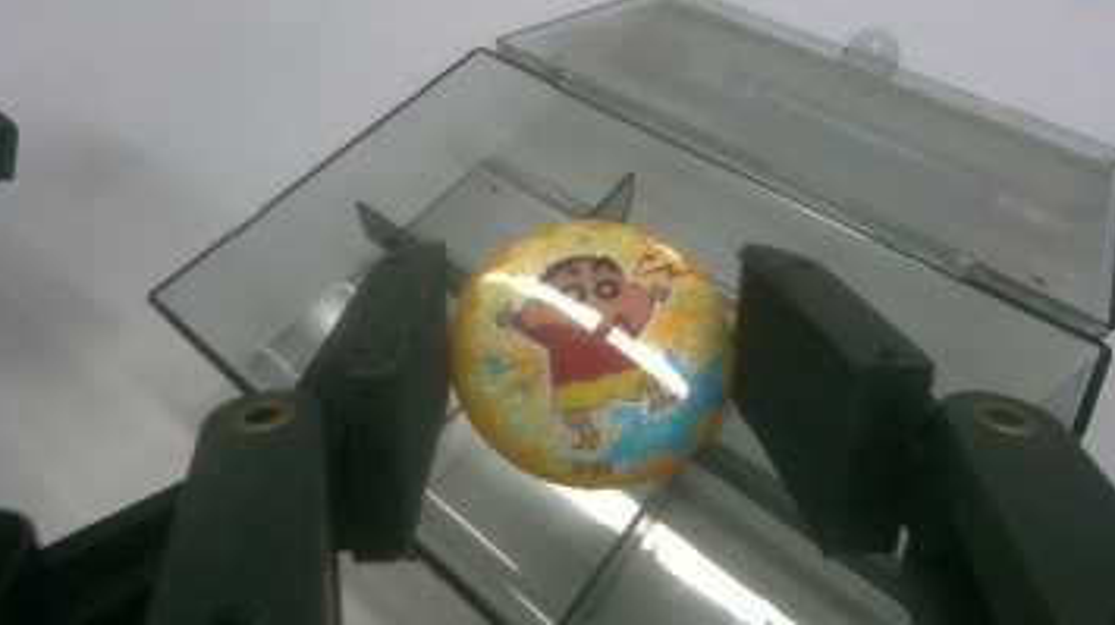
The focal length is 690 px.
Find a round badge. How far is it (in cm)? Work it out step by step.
Pixel: (592, 331)
Edges: (453, 353), (730, 353)
Apparent size = 730 − 453 = 277 px
True size ≈ 3.7 cm
Distance from the camera = focal length × true size ÷ apparent size = 690 × 3.7 ÷ 277 = 9.2 cm
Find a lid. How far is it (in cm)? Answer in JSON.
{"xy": [984, 193], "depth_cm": 23.3}
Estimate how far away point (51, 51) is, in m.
0.307
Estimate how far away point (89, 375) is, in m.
0.205
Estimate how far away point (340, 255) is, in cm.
21.3
